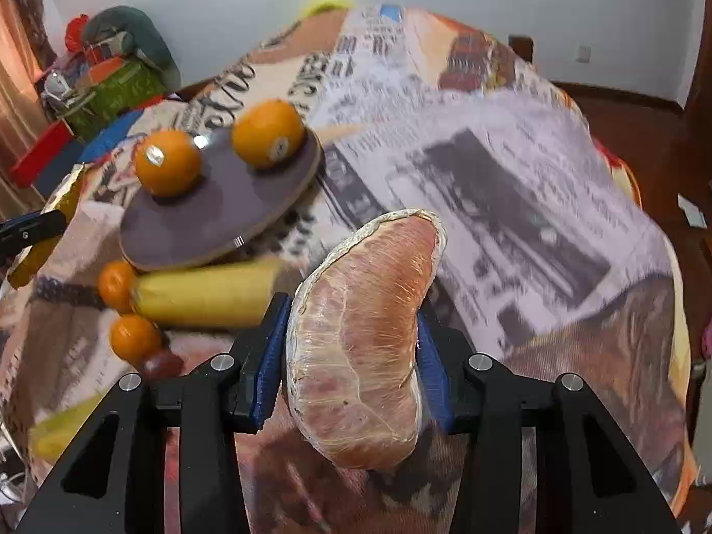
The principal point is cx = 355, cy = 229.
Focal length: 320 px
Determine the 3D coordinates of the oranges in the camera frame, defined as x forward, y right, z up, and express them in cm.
(23.7, -6.3, 7.1)
